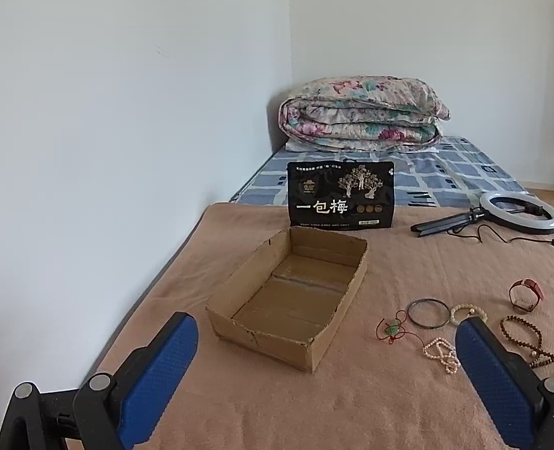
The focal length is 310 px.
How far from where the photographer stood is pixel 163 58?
566 mm

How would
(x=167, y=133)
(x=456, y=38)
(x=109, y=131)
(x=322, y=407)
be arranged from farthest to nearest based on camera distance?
(x=456, y=38) > (x=167, y=133) > (x=109, y=131) > (x=322, y=407)

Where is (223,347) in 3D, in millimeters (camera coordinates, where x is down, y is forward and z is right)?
(176, 428, -82)

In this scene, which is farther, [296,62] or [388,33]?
[296,62]

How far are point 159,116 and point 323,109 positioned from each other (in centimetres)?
83.3

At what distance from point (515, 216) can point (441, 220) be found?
0.687 feet

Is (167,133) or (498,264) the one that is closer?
(498,264)

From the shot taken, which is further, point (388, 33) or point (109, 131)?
point (388, 33)

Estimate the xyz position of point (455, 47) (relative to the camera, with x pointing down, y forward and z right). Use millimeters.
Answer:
(-1009, 1333, 954)

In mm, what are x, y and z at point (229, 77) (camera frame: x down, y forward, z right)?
(-453, 892, -158)

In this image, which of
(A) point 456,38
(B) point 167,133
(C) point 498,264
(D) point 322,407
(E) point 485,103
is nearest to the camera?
(D) point 322,407

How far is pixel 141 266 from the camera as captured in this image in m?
0.565

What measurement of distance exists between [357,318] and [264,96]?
104.6cm

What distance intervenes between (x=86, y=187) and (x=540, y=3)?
2290 mm

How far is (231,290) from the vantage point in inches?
18.79

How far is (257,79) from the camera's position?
3.711 feet

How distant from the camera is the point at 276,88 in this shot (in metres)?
1.374

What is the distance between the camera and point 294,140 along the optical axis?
52.85 inches

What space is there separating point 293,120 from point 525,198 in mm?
950

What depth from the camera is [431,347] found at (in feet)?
1.230

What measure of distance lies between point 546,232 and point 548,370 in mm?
445

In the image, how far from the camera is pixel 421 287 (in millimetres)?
491

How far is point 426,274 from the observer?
1.703 ft
